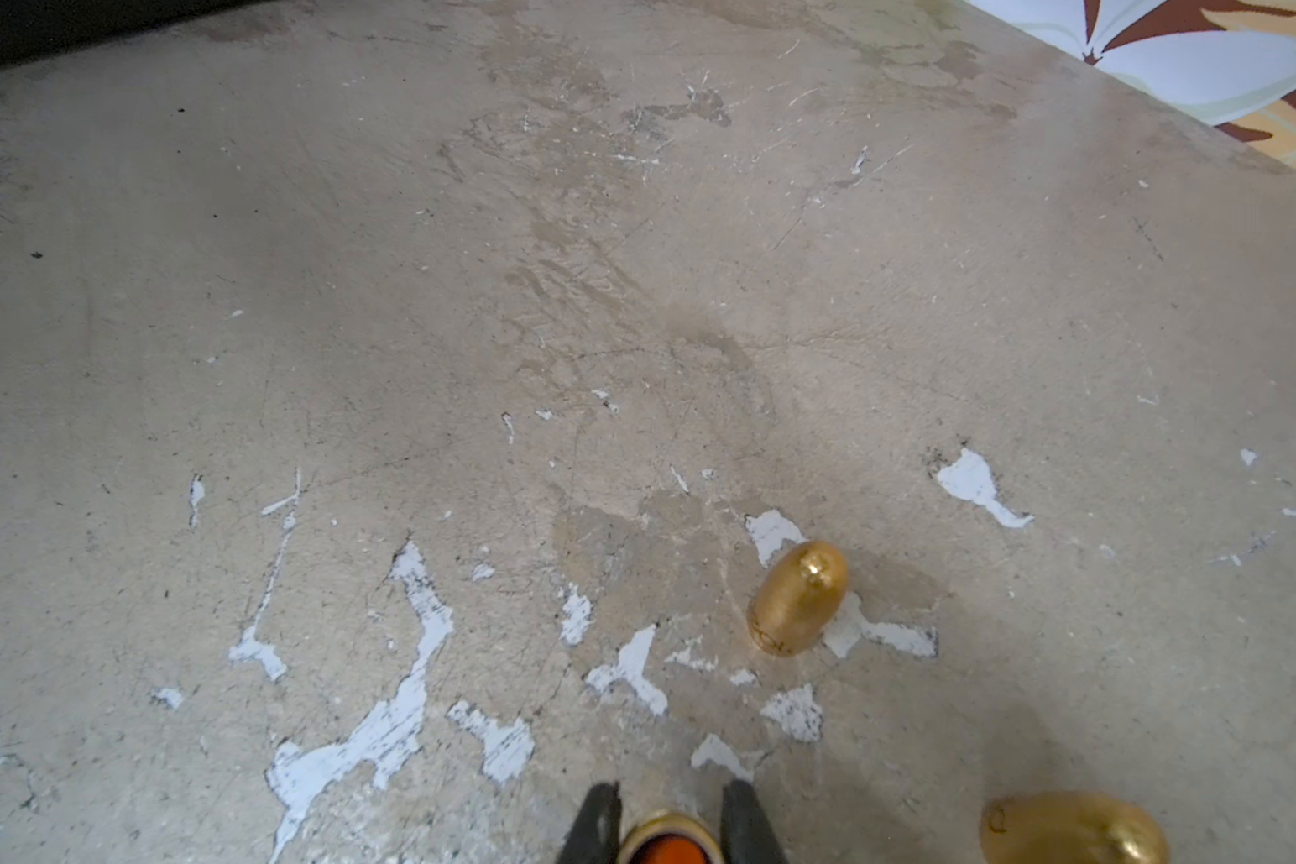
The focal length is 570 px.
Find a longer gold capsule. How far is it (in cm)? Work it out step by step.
Pixel: (1063, 841)
Endpoints: (981, 844), (1167, 844)
Span in the image = 1167 - 981 = 186 px
True span ≈ 3.8 cm
Distance = focal length · true span / span in the image = 570 · 3.8 / 186 = 11.6 cm
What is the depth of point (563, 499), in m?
0.173
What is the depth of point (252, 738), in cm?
13.5
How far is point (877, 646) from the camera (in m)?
0.160
